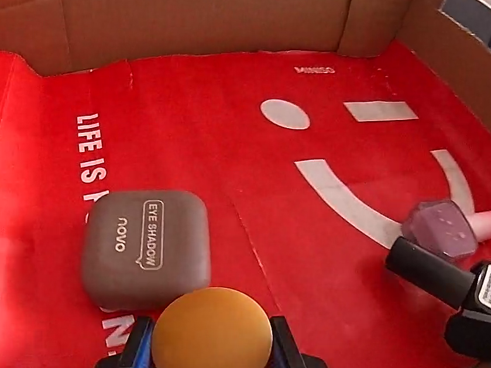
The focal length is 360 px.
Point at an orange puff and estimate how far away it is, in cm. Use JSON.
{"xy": [210, 341], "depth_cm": 10.5}
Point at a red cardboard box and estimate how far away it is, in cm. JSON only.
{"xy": [154, 2], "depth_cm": 19.9}
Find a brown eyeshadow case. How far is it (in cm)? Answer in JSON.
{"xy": [146, 254], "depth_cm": 12.8}
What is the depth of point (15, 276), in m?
0.130
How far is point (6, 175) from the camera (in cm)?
15.0
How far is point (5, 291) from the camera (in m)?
0.123
